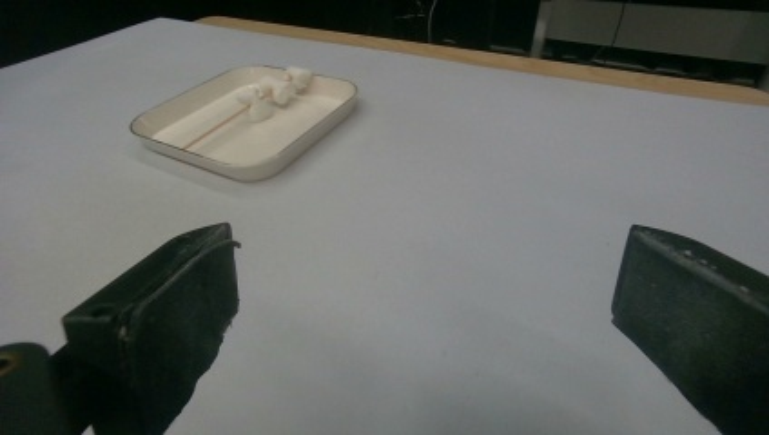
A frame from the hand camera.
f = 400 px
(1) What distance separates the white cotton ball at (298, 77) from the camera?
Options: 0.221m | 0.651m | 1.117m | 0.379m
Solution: 0.379m
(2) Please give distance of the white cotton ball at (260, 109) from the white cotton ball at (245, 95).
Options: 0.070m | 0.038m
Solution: 0.038m
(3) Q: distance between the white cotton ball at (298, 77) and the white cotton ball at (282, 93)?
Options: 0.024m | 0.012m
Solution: 0.024m
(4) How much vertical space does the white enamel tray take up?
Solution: 0.019m
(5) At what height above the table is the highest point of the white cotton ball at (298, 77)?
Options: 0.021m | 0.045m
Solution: 0.021m
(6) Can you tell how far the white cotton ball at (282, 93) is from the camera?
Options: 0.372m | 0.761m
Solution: 0.372m
